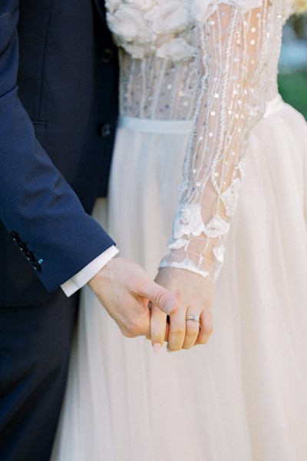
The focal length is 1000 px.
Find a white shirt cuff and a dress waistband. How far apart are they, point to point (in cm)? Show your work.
White shirt cuff: at (88, 272), depth ≈ 134.0 cm
Dress waistband: at (180, 124), depth ≈ 156.5 cm
Difference across the image ≈ 25.7 cm
Depth difference = 156.5 − 134.0 = 22.5 cm
Total distance = √(difference across the image² + depth difference²) = √(25.7² + 22.5²) = 34.2 cm
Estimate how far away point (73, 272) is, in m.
1.332
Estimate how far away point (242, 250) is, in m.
1.530
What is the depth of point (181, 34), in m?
1.506
